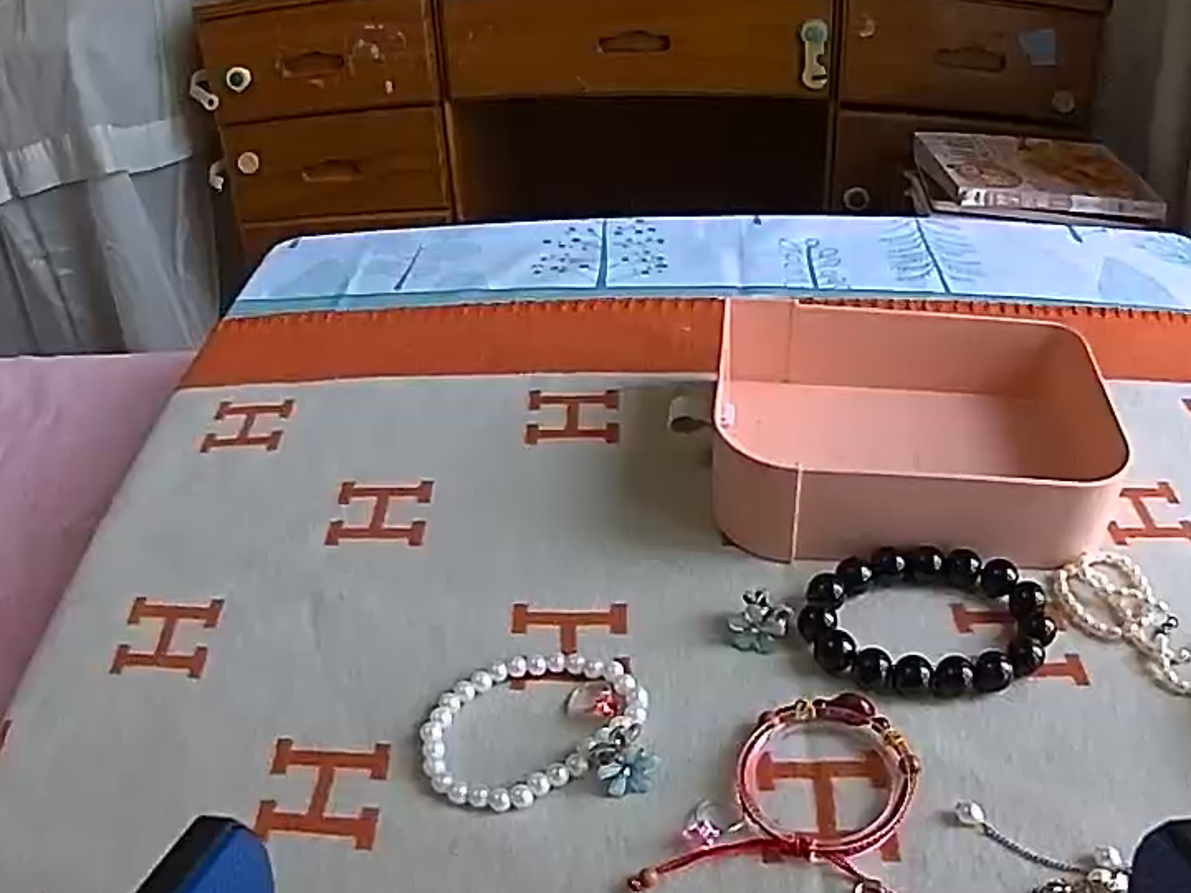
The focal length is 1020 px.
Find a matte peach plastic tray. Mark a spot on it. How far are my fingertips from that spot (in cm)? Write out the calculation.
Where the fingertips would meet: at (686, 806), depth ~ 13.1 cm
Matte peach plastic tray: at (864, 430), depth ~ 47.7 cm
Forward = object depth - fingertip depth = 47.7 - 13.1 = 34.6 cm
Right of the fingertips ~ 8.4 cm
Down from the fingertips ~ -8.7 cm
Straight-line distance = sqrt(forward**2 + right**2 + down**2) = sqrt(34.6**2 + 8.4**2 + (-8.7)**2) = 36.7 cm
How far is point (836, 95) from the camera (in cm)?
117.9
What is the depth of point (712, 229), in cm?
65.3
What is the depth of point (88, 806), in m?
0.323
